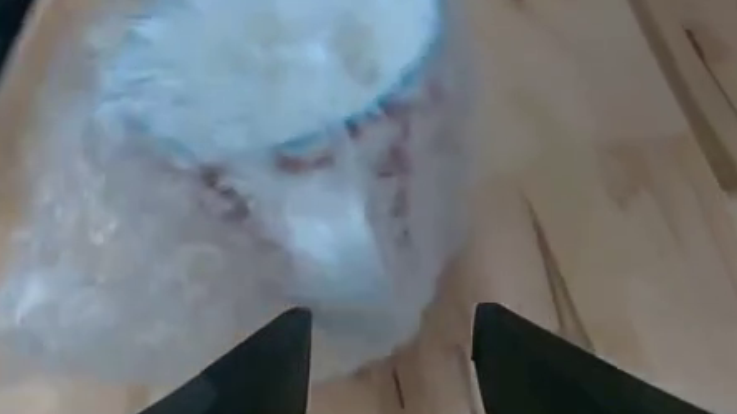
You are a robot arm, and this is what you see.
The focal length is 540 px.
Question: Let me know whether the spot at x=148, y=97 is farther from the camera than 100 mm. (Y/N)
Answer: Y

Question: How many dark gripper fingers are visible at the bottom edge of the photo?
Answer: Two gripper fingers

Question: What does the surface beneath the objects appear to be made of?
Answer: The surface appears to be made of light-coloured wood.

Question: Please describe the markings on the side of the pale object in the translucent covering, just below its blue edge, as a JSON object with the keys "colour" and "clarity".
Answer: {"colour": "reddish-brown", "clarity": "blurred"}

